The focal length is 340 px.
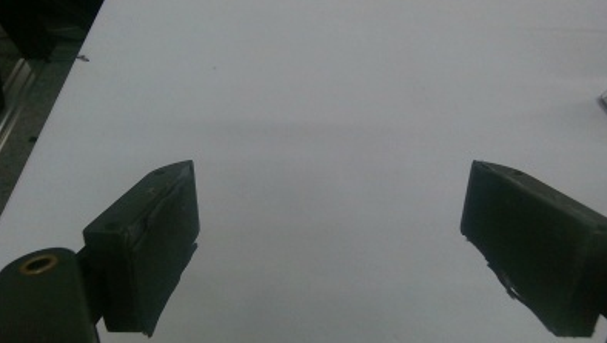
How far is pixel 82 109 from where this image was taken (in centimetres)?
17.3

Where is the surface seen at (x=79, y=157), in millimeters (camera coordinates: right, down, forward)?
(-107, -7, 156)

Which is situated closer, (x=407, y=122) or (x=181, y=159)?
(x=181, y=159)

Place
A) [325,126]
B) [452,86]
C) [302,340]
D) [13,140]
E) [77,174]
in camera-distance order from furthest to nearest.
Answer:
[13,140] > [452,86] > [325,126] > [77,174] > [302,340]

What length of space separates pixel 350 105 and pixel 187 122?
91 millimetres

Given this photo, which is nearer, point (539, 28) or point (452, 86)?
point (452, 86)

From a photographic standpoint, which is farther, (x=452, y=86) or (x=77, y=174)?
(x=452, y=86)

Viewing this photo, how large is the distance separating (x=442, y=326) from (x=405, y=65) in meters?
0.159

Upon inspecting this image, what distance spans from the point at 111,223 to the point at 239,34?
0.620 ft

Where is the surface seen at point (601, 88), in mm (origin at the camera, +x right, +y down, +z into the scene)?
(198, -55, 226)

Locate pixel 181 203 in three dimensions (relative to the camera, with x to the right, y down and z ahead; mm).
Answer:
(-30, 8, 80)

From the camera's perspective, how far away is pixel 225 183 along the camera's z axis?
0.512 ft

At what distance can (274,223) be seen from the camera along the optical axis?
14.7 centimetres

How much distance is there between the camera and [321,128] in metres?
0.181

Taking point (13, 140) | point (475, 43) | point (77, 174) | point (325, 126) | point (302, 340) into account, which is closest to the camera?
point (302, 340)

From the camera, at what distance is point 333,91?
0.199 meters

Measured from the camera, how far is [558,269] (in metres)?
0.072

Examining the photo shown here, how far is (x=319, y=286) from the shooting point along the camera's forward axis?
0.438ft

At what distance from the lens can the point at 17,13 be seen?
3.339ft

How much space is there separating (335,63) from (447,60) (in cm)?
7.8

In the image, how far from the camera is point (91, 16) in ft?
3.669

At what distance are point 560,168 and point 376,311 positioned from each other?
13.4 cm
